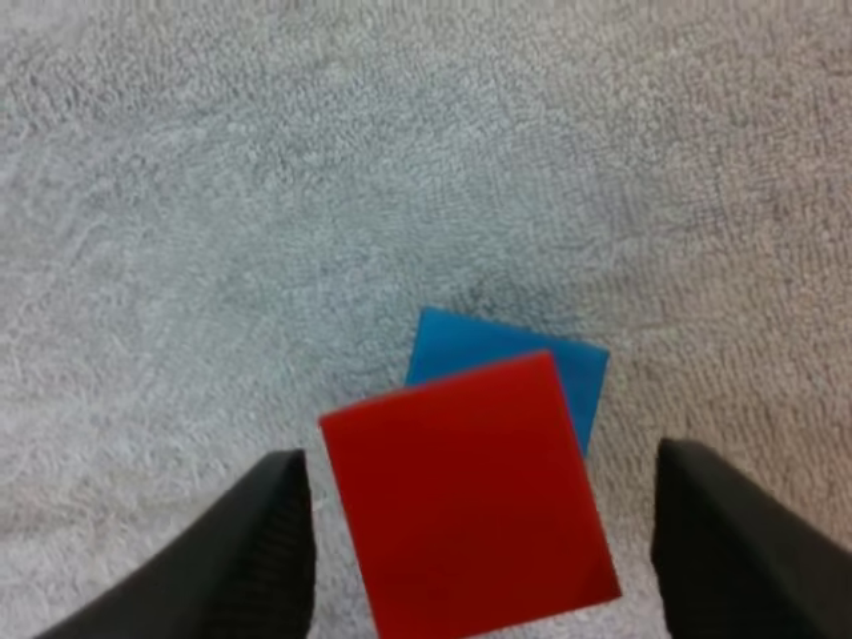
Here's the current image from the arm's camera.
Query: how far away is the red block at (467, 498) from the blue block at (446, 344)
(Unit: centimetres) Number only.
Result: 4.5
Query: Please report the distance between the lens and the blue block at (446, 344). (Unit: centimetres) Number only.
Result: 16.5
